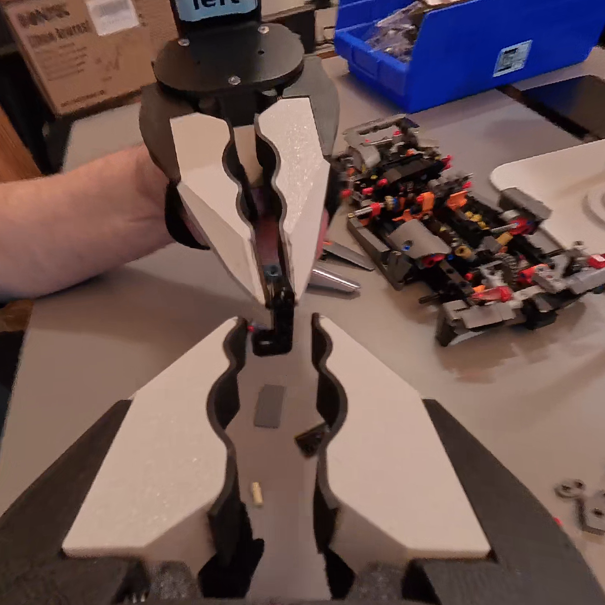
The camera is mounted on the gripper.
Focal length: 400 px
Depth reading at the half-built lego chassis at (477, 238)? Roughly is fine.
32 cm
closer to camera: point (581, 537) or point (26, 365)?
point (581, 537)
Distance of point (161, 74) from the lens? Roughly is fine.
20 cm
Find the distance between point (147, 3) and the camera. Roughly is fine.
64 cm
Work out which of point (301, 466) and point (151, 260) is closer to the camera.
point (301, 466)
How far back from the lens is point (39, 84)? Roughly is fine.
64 cm
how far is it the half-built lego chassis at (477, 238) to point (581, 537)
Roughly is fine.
20 cm
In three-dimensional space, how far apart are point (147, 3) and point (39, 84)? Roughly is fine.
20 cm
